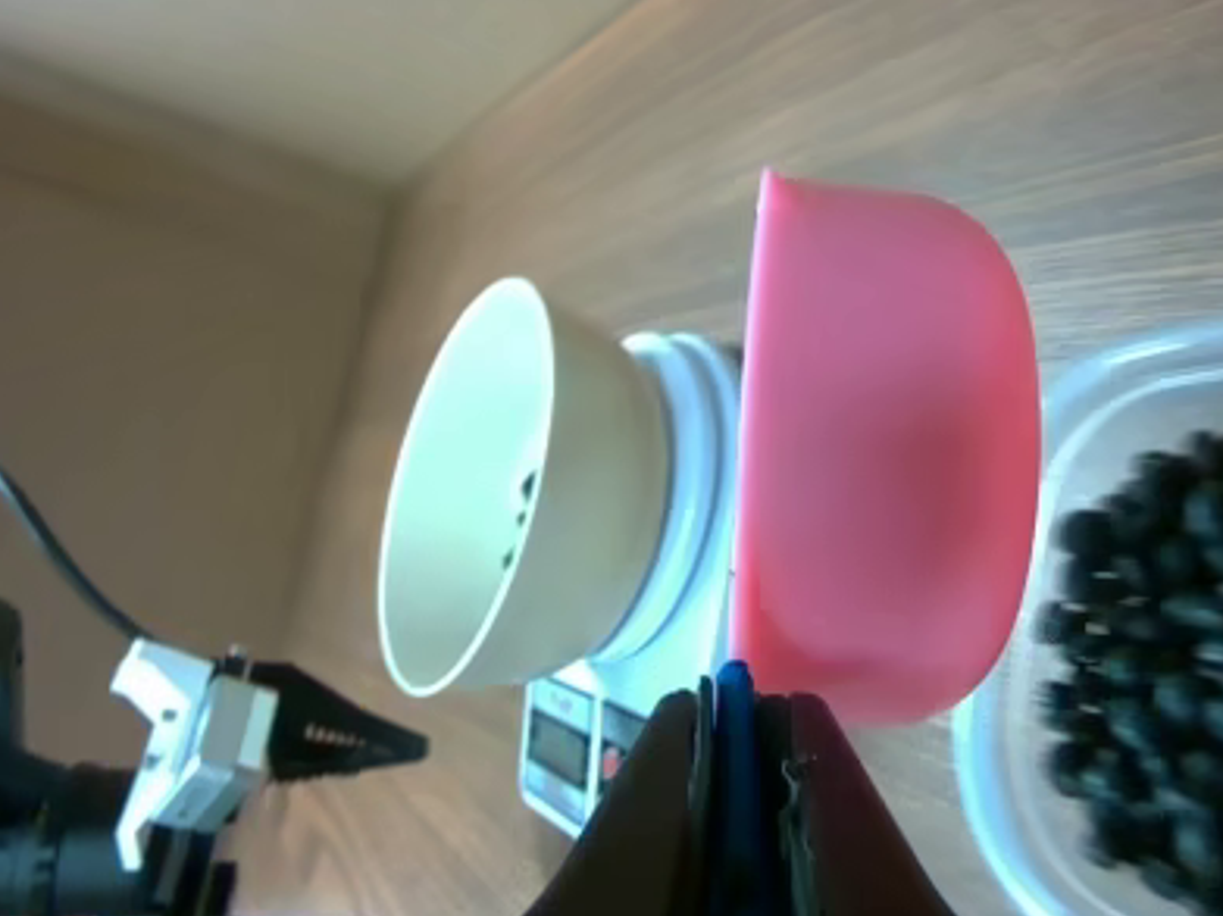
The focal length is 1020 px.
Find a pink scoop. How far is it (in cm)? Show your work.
Pixel: (889, 414)
Edge pixels: (739, 444), (1039, 459)
Span in the image = sqrt((1039 - 739)^2 + (459 - 444)^2) = 300 px
Real span: about 3.7 cm
Depth = focal length * real span / span in the image = 1020 * 3.7 / 300 = 12.6 cm
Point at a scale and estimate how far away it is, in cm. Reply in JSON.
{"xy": [589, 704], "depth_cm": 43.8}
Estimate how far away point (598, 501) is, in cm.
35.4
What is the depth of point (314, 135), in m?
0.988
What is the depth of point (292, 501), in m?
1.057
